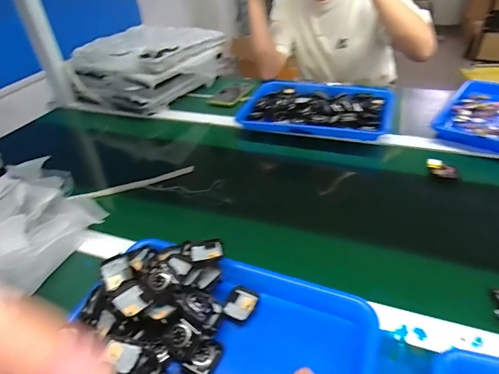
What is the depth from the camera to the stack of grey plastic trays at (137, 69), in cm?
100.3
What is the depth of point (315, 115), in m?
0.777
